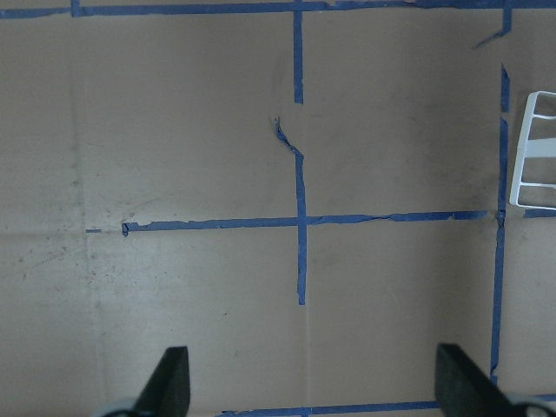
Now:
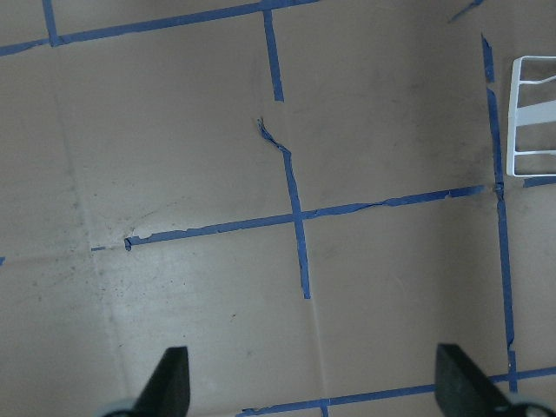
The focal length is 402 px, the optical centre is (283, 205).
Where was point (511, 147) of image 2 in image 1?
[517, 177]
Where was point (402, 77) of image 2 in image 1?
[421, 96]
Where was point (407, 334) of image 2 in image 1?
[396, 349]
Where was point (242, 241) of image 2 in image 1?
[244, 239]
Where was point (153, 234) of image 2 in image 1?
[152, 223]
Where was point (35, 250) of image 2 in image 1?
[25, 225]
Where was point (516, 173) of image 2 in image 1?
[519, 203]
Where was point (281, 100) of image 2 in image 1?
[301, 102]
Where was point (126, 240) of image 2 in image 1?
[124, 225]
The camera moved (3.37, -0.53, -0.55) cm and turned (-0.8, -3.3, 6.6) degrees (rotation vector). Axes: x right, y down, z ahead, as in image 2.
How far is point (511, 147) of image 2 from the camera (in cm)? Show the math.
Same point in image 1: (517, 177)
Lens distortion: small
Without the rotation = (517, 177) rotated by (0.8, 3.3, -6.6) degrees = (544, 141)
Parallax in x = 544 − 511 = 33 px
Pixels from centre = 544 − 283 = 261 px
Depth = (focal length × move right − pixels from centre × move ahead) ÷ parallax = (402 × 3.37 − 261 × (-0.55)) ÷ 33 = (1354.74 − (-143.55)) ÷ 33 = 1498.29 ÷ 33 = 45.4 cm
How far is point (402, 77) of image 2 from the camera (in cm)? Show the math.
Same point in image 1: (421, 96)
Lens distortion: small
Without the rotation = (421, 96) rotated by (0.8, 3.3, -6.6) degrees = (434, 71)
Parallax in x = 434 − 402 = 32 px
Pixels from centre = 434 − 283 = 151 px
Depth = (focal length × move right − pixels from centre × move ahead) ÷ parallax = (402 × 3.37 − 151 × (-0.55)) ÷ 32 = (1354.74 − (-83.05)) ÷ 32 = 1437.79 ÷ 32 = 44.9 cm
